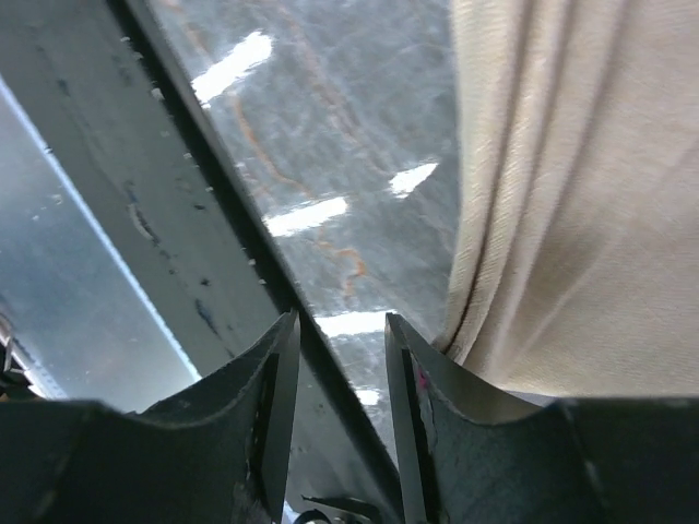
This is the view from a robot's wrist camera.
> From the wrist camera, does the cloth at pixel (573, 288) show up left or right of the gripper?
Right.
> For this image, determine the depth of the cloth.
0.122 meters.
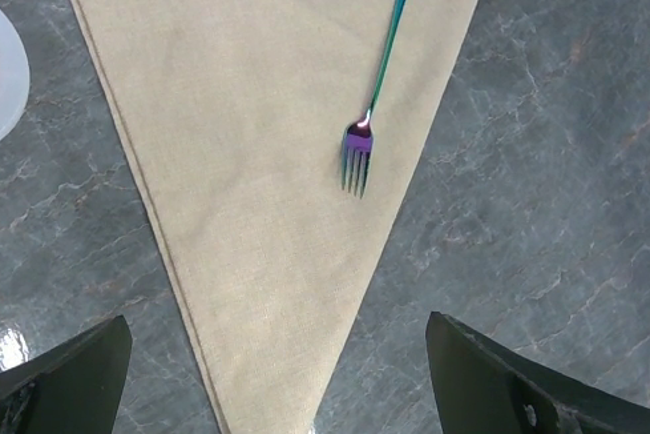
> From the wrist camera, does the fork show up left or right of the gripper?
Right.
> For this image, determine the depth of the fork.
0.386 meters.
